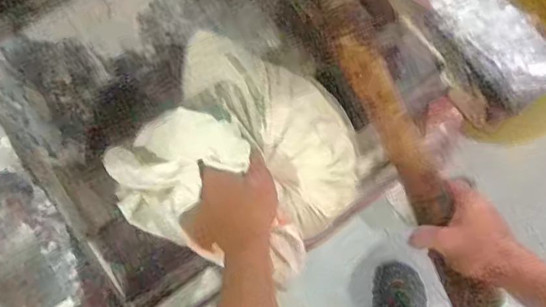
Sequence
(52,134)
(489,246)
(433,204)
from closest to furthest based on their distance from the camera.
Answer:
(489,246) → (433,204) → (52,134)

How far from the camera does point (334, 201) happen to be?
2.114ft

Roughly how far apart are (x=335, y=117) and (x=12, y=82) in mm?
691

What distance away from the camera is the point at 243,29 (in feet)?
3.601

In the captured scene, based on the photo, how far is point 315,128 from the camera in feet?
2.098

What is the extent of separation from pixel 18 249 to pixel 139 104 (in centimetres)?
50.4

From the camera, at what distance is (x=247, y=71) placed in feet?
2.149

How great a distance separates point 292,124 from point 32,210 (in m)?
0.326

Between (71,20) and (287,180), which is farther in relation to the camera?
(71,20)

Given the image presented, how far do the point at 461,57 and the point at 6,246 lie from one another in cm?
61.9

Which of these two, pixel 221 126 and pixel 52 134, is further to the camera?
pixel 52 134

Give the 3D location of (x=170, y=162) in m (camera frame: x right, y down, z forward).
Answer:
(-0.114, 0.010, 0.577)

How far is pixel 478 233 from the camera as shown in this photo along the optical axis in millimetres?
538

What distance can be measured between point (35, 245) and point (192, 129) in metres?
0.244

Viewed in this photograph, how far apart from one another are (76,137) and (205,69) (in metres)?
0.483

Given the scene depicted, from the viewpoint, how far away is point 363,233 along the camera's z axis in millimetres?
1533

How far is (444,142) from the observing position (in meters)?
1.043

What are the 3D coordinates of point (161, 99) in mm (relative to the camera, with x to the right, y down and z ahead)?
(-232, -112, 1071)

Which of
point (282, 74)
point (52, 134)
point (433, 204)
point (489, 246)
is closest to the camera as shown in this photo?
point (489, 246)

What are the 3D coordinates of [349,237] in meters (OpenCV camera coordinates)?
(0.229, 0.251, 1.551)

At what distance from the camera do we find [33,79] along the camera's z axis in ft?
3.350

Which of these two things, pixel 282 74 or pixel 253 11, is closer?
pixel 282 74

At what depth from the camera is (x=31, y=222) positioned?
61.4 centimetres
